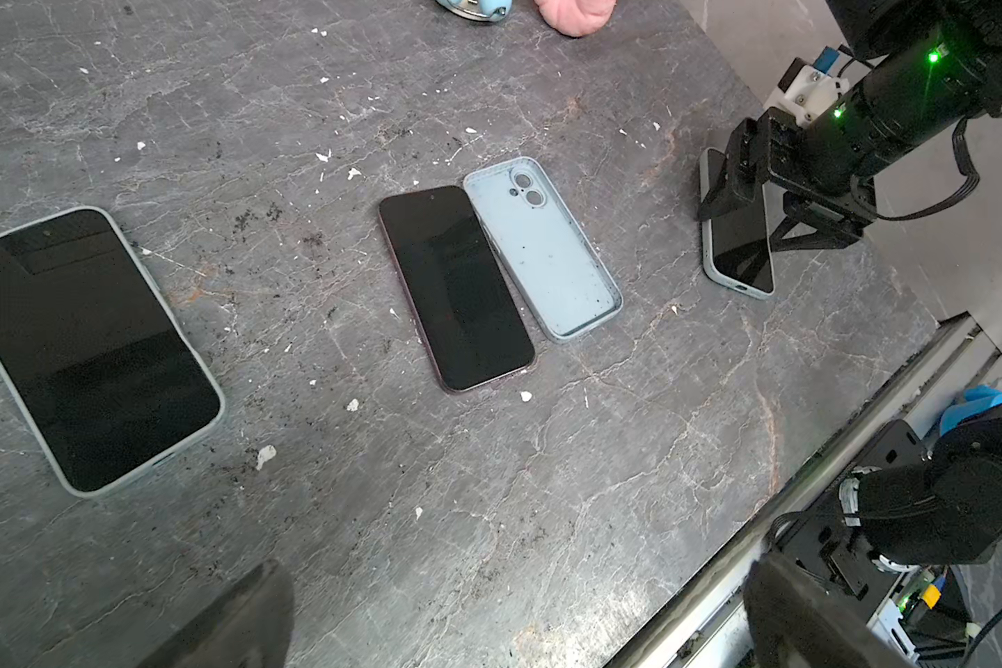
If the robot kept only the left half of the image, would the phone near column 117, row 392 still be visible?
yes

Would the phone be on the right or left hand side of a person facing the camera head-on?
right

